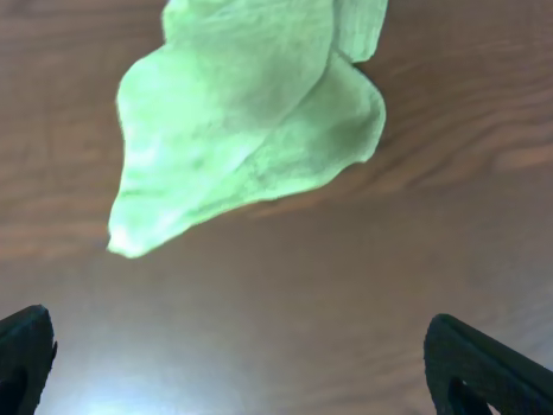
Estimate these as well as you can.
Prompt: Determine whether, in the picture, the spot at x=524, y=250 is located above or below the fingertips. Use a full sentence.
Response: The spot at x=524, y=250 appears above the fingertips in the picture.

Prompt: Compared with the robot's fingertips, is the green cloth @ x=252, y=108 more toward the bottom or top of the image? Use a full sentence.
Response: The green cloth @ x=252, y=108 is closer to the top edge than the robot's fingertips.

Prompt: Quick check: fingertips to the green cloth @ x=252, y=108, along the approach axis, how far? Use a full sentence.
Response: Measured along the approach axis, the fingertips are short of the green cloth @ x=252, y=108 by 26.0 centimetres.

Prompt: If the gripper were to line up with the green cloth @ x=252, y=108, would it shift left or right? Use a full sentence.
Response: Relative to my fingers, the green cloth @ x=252, y=108 is on my right.

